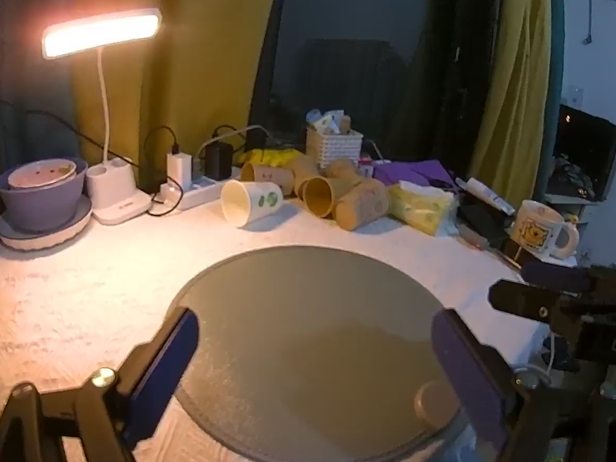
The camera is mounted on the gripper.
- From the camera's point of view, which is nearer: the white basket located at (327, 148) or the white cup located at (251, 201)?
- the white cup
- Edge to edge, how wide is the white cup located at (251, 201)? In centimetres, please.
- roughly 6.2 centimetres
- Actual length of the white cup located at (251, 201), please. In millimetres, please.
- roughly 95 millimetres
